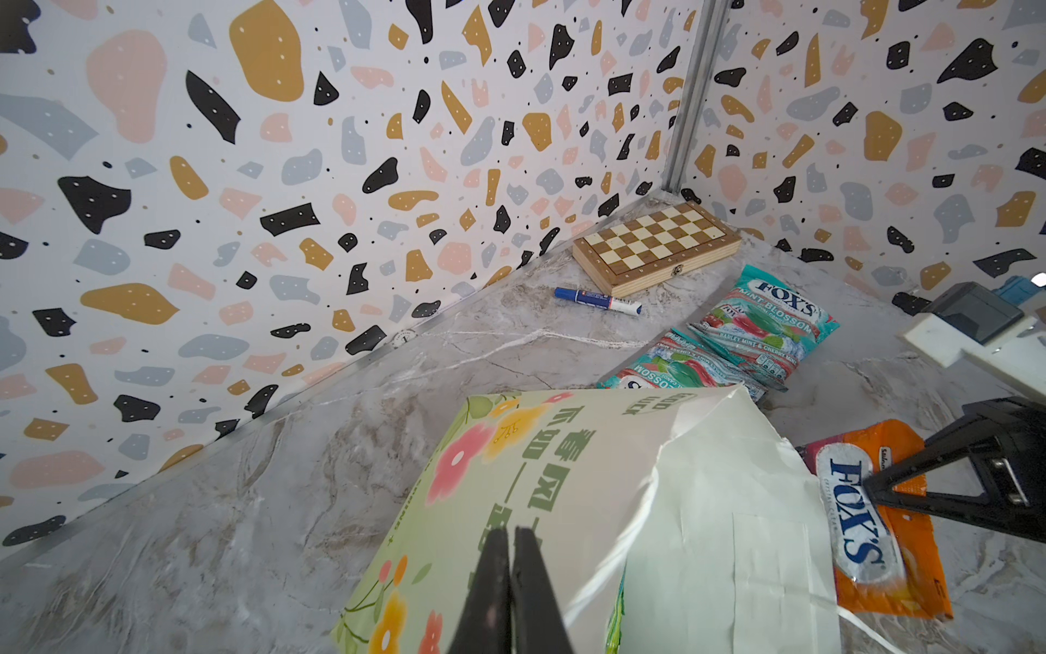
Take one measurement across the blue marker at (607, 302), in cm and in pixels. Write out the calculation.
Physical size ≈ 12.9 cm
Opposite edges: (555, 291), (641, 310)
Size in the image = √((641 - 555)² + (310 - 291)²) = 88 px
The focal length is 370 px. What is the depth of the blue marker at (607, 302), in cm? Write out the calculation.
Depth = focal length · physical size / size in the image = 370 · 12.9 / 88 = 54.2 cm
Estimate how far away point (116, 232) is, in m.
0.314
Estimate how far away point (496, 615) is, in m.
0.068
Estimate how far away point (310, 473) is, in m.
0.426
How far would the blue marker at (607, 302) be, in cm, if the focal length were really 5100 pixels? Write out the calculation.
Depth = focal length · physical size / size in the image = 5100 · 12.9 / 88 = 747.6 cm
